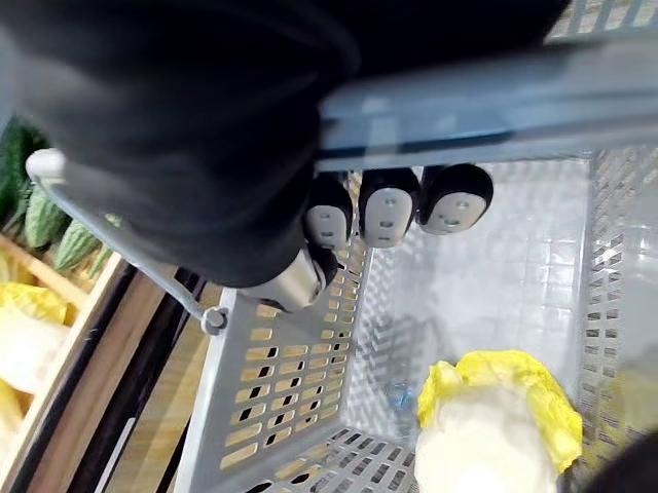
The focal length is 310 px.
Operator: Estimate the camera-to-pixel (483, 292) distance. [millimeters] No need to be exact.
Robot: Approx. 289 mm
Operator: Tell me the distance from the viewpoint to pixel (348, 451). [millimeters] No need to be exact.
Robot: Approx. 265 mm
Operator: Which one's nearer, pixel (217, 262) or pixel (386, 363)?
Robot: Pixel (217, 262)
